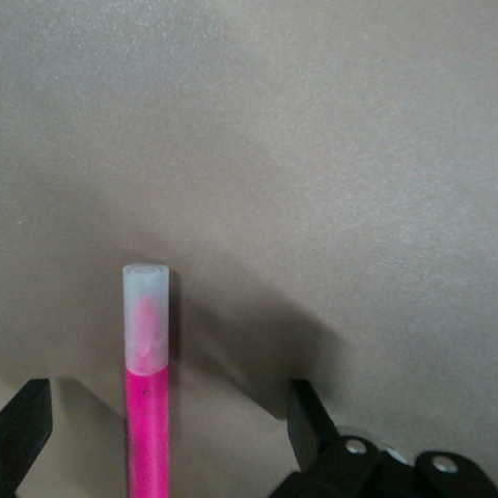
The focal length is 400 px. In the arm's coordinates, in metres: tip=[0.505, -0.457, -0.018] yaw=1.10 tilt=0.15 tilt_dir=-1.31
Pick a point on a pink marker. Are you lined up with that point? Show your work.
Pink marker: at (145, 280)
Spot straight below the gripper: (170, 405)
Gap right in the picture: about -0.004 m
Gap up in the picture: about 0.058 m
Picture right, in the arm's axes = (cos(yaw), sin(yaw)) = (cos(1.10), sin(1.10)) = (0.454, 0.891)
Picture up, in the arm's axes = (-sin(yaw), cos(yaw)) = (-0.891, 0.454)
Move = gap right * picture right + gap up * picture up = -0.004 * (0.454, 0.891) + 0.058 * (-0.891, 0.454) = (-0.053, 0.023) m
Goal = tip + move = (0.505, -0.457) + (-0.053, 0.023) = (0.452, -0.434) m
Length of the move = sqrt((-0.053)^2 + 0.023^2) = 0.058 m
Lined up (within 0.02 m)? 0.058 >= 0.02, so no
